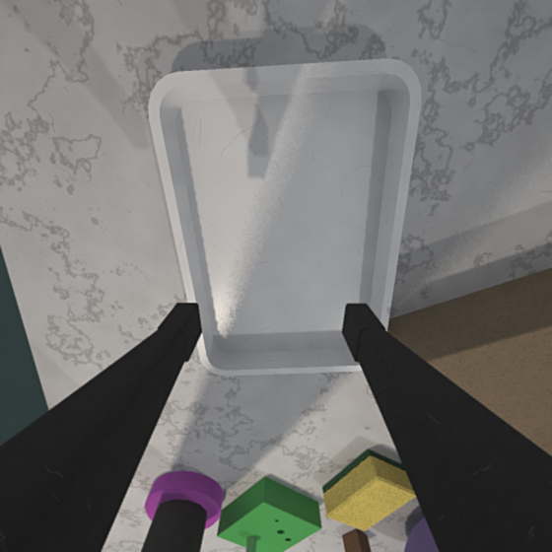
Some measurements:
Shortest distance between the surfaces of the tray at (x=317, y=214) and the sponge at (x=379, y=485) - 13.9 centimeters
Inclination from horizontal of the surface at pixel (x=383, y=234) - 90 degrees
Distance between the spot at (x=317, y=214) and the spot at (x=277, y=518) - 34.3 centimeters
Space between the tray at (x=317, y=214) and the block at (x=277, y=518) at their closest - 18.1 centimeters
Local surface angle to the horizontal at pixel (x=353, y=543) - 89 degrees
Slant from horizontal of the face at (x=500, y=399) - 0 degrees
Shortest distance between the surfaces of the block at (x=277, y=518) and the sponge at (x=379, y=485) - 2.6 centimeters
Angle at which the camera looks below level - 68 degrees
